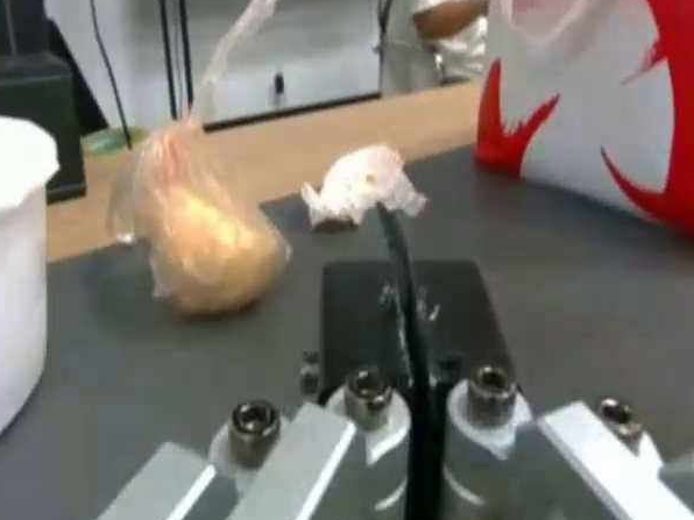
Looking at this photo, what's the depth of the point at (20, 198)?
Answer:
0.243 m
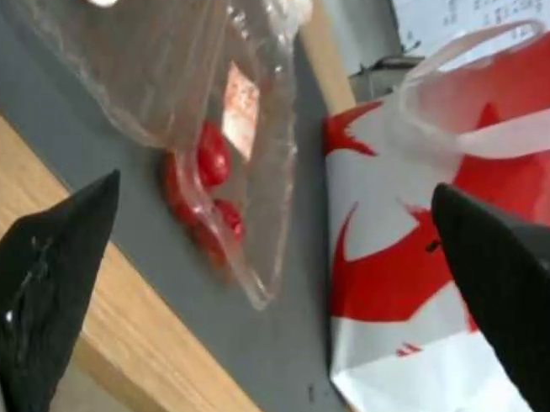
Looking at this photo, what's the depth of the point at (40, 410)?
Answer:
0.082 m
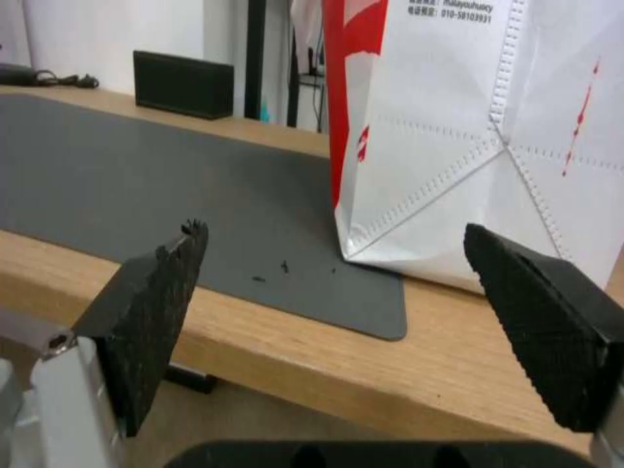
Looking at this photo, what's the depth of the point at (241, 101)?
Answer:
1.052 m
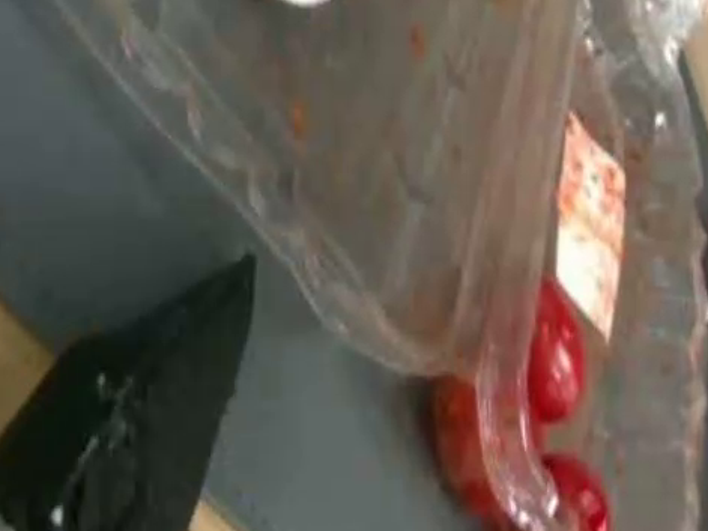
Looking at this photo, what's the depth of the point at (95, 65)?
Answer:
0.115 m
